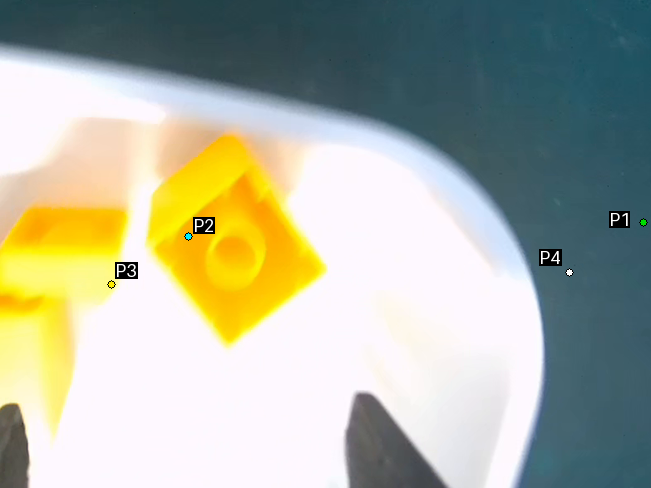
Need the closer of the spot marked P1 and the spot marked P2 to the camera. the spot marked P2
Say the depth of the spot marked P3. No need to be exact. 0.14 meters
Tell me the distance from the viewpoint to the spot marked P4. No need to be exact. 0.21 meters
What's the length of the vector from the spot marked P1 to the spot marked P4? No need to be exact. 0.03 meters
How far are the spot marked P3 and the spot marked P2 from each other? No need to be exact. 0.03 meters
